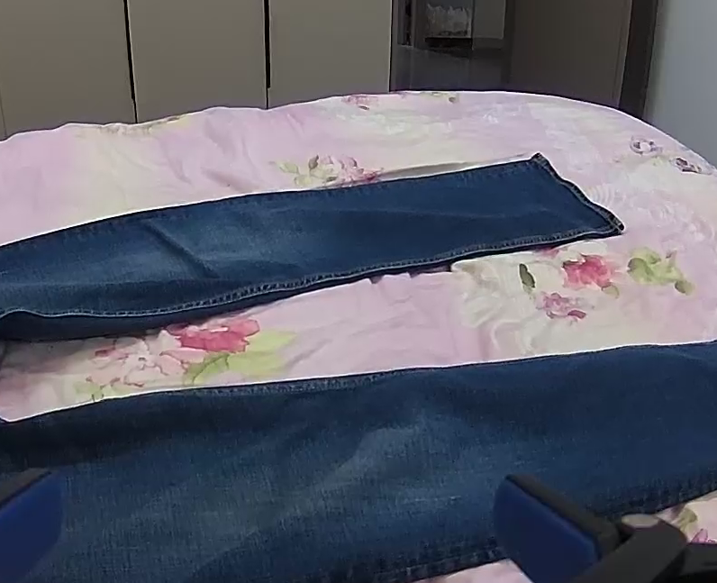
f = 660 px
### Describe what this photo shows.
A pair of dark blue jeans is spread out on a pink bedcover with a floral pattern. Beige cabinet-like panels and a darker opening are in the background, and parts of a gripper show at the bottom edge.

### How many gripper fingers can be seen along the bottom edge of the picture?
Two gripper fingers can be seen.

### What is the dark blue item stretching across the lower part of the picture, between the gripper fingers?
A leg of a pair of jeans.

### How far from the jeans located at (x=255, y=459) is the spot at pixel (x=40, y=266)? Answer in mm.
346 mm

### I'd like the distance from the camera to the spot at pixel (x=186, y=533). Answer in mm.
380 mm

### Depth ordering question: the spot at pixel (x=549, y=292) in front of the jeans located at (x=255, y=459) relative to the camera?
nope

